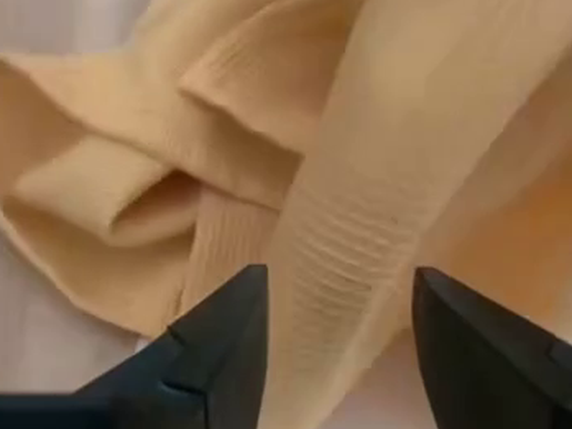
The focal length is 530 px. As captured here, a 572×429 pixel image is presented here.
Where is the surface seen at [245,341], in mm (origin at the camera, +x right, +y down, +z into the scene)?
(-6, 18, 78)

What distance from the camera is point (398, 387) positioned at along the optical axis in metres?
0.226

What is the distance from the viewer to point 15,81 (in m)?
0.206

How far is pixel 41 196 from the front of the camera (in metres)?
0.193

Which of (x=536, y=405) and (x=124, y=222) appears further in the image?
(x=124, y=222)

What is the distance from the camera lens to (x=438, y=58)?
0.385ft

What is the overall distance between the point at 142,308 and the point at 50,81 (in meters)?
0.092

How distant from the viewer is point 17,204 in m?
0.198

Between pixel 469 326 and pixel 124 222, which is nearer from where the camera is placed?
pixel 469 326

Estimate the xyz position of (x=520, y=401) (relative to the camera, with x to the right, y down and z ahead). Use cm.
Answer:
(2.9, 2.3, 6.6)

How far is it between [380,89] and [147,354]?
8.0cm

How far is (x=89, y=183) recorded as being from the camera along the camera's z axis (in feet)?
0.622

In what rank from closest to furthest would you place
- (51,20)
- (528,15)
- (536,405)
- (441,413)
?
(536,405) < (441,413) < (528,15) < (51,20)

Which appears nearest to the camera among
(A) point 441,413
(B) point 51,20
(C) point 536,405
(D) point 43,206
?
(C) point 536,405

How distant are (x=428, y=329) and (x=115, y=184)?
0.131 m

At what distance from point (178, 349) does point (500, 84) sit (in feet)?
0.293

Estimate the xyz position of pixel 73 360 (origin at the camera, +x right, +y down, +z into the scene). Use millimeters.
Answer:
(-75, 52, 192)

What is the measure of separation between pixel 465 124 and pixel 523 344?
0.198 feet

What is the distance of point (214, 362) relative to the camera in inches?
2.60

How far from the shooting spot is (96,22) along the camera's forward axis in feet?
0.848

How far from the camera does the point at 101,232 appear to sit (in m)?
0.189

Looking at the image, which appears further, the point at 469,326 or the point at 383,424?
the point at 383,424
